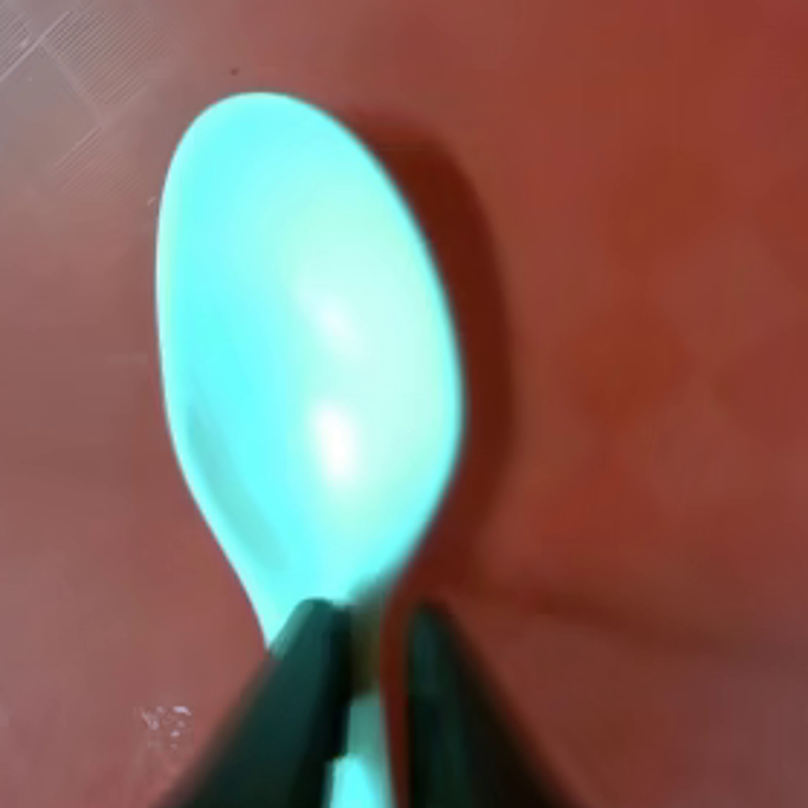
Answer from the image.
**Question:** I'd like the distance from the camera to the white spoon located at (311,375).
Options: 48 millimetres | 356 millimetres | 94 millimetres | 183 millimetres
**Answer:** 94 millimetres

